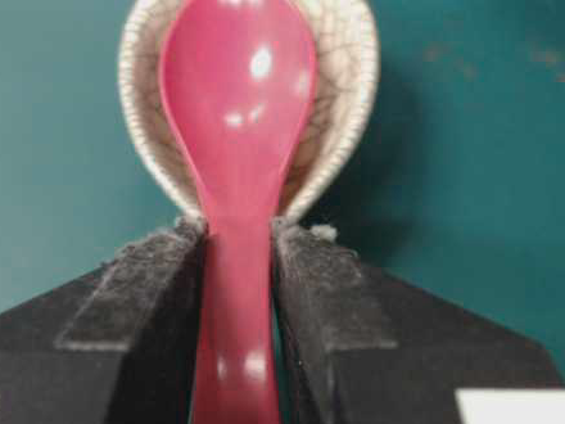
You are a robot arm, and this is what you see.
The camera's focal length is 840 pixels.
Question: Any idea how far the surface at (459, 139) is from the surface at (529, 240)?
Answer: 3.4 centimetres

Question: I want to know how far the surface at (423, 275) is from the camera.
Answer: 19.9 centimetres

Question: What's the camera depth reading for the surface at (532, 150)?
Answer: 21.9 centimetres

